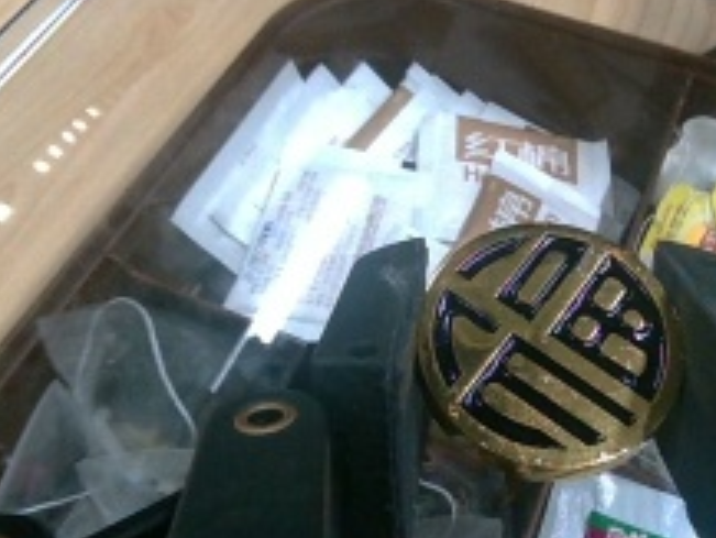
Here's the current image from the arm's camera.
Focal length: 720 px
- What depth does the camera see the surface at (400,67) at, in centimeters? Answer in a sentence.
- Along the camera's viewing axis, the surface at (400,67) is 26.0 centimeters out.
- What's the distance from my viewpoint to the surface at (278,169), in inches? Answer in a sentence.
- Measured from the camera, the surface at (278,169) is 9.2 inches away.
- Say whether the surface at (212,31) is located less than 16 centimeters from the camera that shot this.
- No.
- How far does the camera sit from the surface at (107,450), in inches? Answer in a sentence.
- The camera sees the surface at (107,450) at a depth of 7.0 inches.
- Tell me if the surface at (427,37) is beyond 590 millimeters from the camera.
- No.
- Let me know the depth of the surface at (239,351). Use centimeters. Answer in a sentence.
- The surface at (239,351) has a depth from the camera of 19.1 centimeters.
